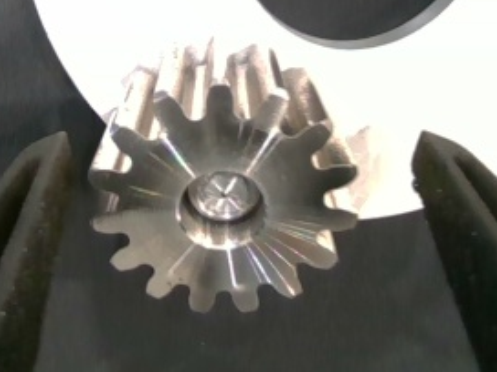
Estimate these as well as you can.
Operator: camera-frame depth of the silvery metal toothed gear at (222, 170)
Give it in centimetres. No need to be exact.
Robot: 11 cm
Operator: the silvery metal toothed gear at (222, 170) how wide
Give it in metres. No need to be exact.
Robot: 0.05 m
